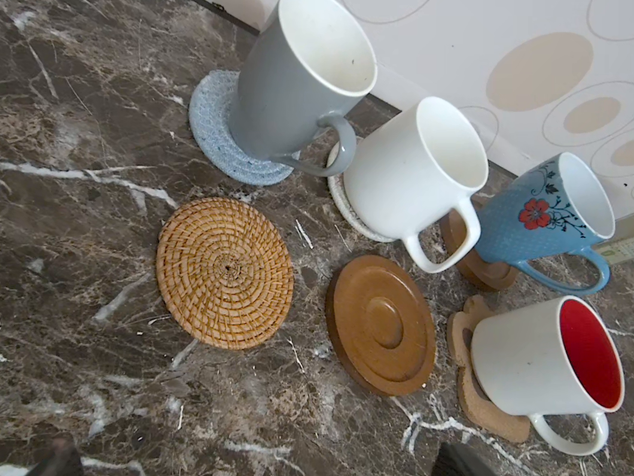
For this image, determine the depth of the rattan coaster seen at <224, 273>. Give it in millimetres.
278

camera to the point at <131, 139> distance pls
Give it in millimetres.
278

I want to know how far the point at <82, 377> is from the camera. Give it in millimetres.
208

